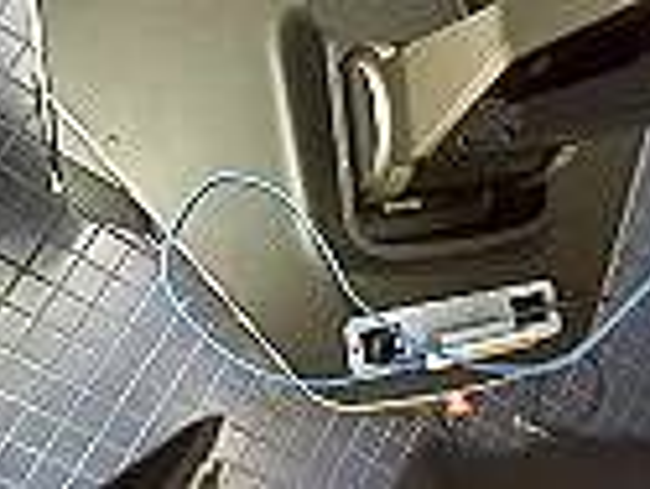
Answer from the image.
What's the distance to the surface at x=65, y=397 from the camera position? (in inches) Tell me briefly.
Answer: 23.7 inches from the camera.
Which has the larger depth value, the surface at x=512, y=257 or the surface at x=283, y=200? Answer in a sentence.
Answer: The surface at x=512, y=257 is farther.
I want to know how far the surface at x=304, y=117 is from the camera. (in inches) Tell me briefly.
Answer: Somewhere near 15.4 inches.
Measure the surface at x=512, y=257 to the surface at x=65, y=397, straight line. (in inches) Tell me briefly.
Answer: Looks like 23.1 inches.
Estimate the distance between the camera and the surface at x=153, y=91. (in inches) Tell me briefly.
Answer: Maybe 14.1 inches.
